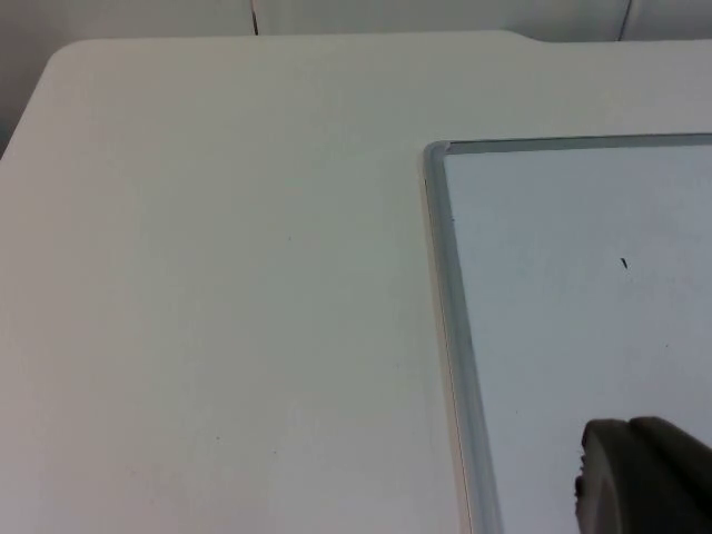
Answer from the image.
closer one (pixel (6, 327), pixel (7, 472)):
pixel (7, 472)
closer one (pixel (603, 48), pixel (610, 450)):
pixel (610, 450)
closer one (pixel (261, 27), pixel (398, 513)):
pixel (398, 513)
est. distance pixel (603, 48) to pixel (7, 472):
65.5 centimetres
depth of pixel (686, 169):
57.8 centimetres
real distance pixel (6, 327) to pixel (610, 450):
45.9 centimetres
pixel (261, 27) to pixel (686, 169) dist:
44.7 centimetres
